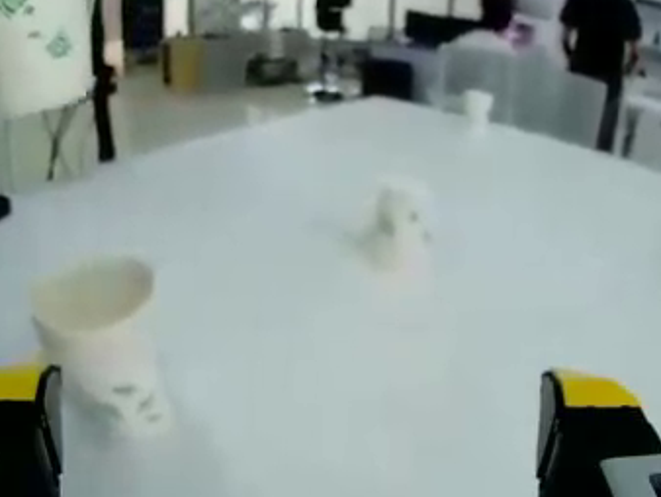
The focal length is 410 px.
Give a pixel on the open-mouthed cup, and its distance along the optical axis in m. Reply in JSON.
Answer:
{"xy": [102, 347], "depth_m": 0.169}

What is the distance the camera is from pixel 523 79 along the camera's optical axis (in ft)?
3.758

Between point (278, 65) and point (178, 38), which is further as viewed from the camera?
point (278, 65)

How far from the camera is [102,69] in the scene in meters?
0.661

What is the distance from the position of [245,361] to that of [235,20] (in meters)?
6.184

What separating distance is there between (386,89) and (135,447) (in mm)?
4622

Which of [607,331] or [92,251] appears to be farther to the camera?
[92,251]

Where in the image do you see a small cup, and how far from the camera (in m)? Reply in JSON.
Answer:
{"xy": [476, 108], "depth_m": 0.880}

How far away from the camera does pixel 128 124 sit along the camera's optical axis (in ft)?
12.721

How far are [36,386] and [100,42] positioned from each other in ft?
2.597

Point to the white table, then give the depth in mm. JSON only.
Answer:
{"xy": [431, 362], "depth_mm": 302}

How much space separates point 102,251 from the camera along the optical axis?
401mm

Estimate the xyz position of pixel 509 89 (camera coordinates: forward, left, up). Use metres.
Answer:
(1.191, -0.595, 0.497)

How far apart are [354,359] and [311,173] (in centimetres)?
37.9

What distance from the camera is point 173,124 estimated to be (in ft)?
12.749

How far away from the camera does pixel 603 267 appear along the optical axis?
417 mm

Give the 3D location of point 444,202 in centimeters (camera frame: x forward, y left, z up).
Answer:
(55.4, -15.8, 6.0)

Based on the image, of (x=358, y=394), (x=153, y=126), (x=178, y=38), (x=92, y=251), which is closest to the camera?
(x=358, y=394)

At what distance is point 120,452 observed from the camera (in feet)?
0.691

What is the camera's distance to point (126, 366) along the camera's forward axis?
18.3 cm
